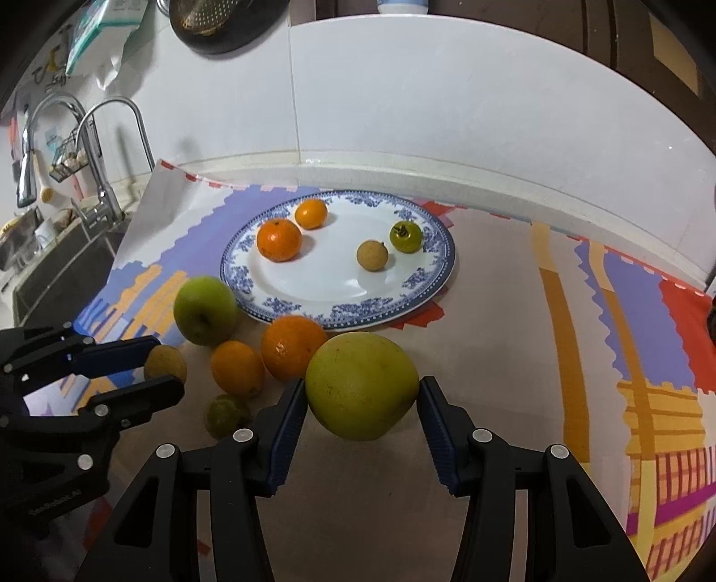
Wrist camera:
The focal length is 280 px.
I need to know if the spot at pixel (471, 404) is closer than 40 cm to the camera. Answer yes or no. yes
Is the spot at pixel (370, 192) more than 18 cm from where the picture was taken? Answer yes or no. yes
how far away is the spot at pixel (235, 353) from the camera in this shot
(in centimetres) Around 14.6 cm.
